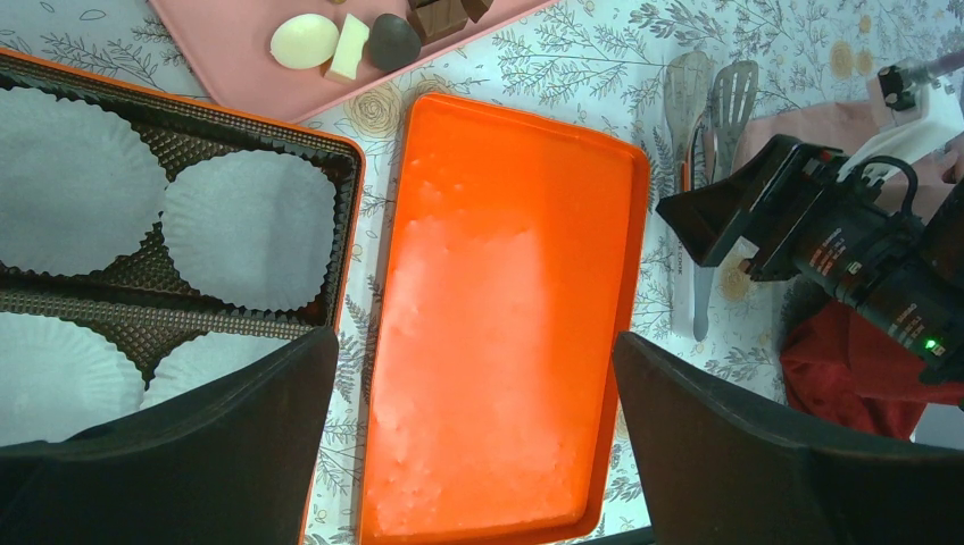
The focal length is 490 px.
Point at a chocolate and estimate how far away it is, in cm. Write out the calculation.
Position in the image: (392, 40)
Edges: (368, 42), (421, 42)
Apparent size = 421 − 368 = 53 px
Actual size ≈ 3.2 cm
Distance from the camera = focal length × actual size ÷ apparent size = 490 × 3.2 ÷ 53 = 29.6 cm
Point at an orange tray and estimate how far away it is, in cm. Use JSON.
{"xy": [520, 215], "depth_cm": 36.8}
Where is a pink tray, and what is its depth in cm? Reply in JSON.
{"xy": [222, 28], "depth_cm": 27.4}
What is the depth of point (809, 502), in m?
0.062
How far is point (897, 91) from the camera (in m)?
0.279
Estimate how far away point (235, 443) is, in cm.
8.6
